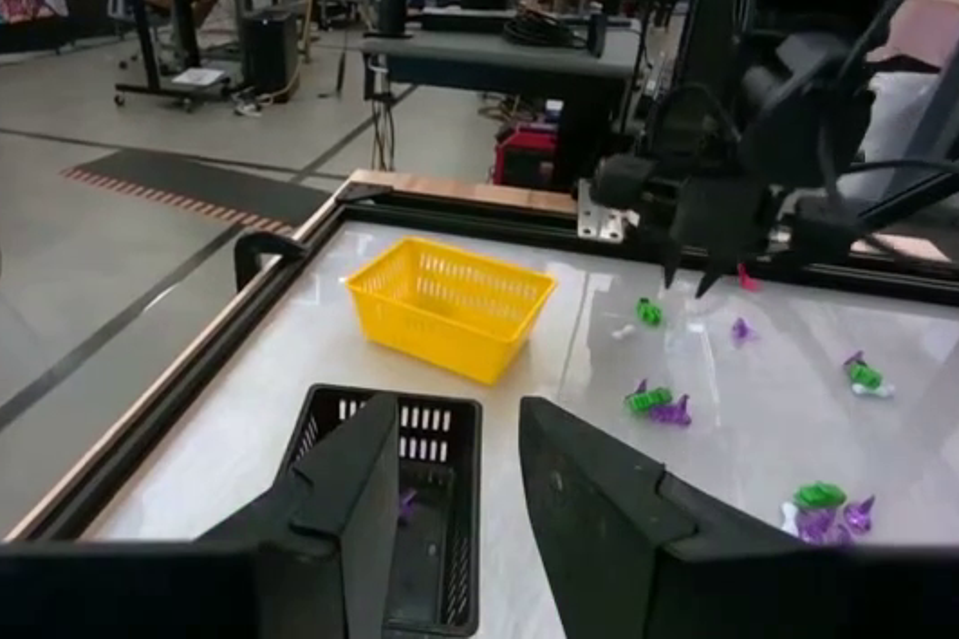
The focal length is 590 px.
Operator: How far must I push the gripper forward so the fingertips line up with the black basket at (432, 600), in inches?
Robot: 5.9 in in the pointing direction.
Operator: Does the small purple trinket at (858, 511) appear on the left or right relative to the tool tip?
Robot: It's right for the small purple trinket at (858, 511).
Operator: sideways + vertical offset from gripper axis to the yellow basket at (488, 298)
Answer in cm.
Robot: Move 6.2 cm to the right and 11.0 cm down.
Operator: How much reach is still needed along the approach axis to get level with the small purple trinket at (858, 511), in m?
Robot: 0.212 m from the fingertips.
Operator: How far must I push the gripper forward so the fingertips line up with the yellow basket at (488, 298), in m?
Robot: Estimated 0.415 m.
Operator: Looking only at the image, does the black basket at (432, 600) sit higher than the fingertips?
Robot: No.
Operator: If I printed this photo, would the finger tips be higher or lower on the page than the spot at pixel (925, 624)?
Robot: In the photo, the finger tips appear higher than the spot at pixel (925, 624).
